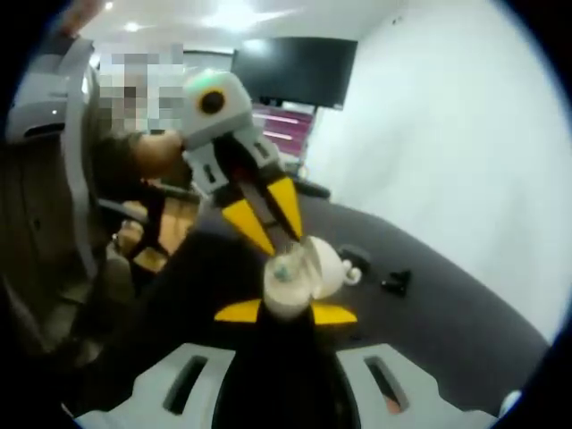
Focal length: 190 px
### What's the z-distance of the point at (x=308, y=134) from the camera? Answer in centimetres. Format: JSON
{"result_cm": 75.9}

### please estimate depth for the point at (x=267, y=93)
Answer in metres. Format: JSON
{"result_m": 0.726}

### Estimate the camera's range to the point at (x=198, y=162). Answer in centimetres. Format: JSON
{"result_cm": 16.1}

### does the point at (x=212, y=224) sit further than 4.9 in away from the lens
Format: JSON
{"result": true}

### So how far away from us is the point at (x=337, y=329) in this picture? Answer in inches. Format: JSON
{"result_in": 2.9}

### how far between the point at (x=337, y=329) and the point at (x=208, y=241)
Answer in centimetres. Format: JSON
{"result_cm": 16.6}

